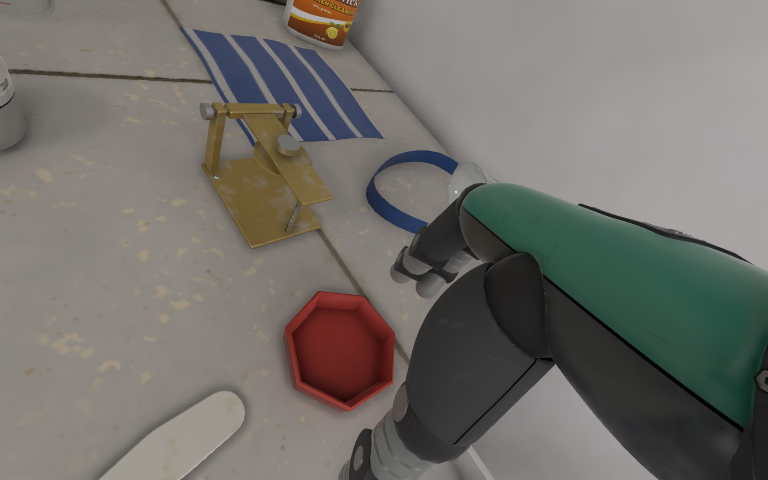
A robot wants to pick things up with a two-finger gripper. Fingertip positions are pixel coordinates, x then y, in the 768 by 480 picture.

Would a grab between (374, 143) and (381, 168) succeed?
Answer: No

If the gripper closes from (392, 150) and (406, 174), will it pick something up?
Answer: Yes

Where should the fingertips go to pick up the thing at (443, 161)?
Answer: [[403, 150], [415, 174]]

